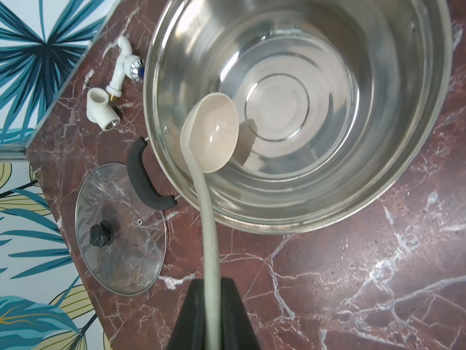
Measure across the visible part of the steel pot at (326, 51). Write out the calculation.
True size: about 25.5 cm
Opposite edges: (144, 102), (442, 102)
Size in pixels = 442 - 144 = 298 px
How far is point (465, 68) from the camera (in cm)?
22.6
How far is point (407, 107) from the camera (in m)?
0.170
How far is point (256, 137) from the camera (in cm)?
31.3
